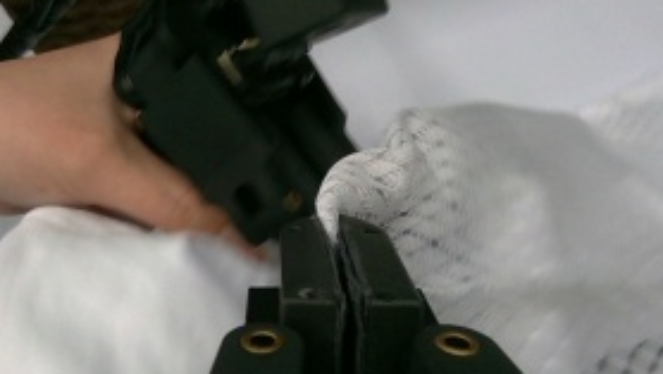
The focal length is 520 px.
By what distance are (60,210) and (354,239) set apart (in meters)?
0.126

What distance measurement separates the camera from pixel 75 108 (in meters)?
0.161

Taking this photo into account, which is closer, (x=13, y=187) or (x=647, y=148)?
(x=13, y=187)

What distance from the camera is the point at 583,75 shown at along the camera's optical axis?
31.5 centimetres

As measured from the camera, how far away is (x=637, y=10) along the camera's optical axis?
13.36 inches

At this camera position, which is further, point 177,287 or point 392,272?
point 177,287

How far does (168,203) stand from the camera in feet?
0.537

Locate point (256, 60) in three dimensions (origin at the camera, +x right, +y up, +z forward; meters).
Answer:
(-0.022, 0.036, 0.148)

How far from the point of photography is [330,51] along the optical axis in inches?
13.42

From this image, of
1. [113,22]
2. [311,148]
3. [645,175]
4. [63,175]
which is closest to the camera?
[63,175]

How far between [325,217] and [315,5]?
0.186 feet

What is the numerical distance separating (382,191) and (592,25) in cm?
24.8

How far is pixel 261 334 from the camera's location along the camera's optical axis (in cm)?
7.0

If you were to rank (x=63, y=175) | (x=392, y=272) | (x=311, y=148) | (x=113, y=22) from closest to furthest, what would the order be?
(x=392, y=272) < (x=63, y=175) < (x=311, y=148) < (x=113, y=22)

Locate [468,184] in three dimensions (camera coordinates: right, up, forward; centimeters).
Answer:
(4.5, 0.1, 18.0)

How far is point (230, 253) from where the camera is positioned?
0.170 m

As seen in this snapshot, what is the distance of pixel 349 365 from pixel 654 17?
0.341m

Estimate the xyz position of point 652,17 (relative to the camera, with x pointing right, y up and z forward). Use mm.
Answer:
(189, 100, 335)

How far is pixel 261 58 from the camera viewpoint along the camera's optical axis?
0.486 ft

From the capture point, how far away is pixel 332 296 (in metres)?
0.077

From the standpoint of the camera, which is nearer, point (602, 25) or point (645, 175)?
point (645, 175)

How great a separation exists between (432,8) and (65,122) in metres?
0.266

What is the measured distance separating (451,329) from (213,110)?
9.6cm
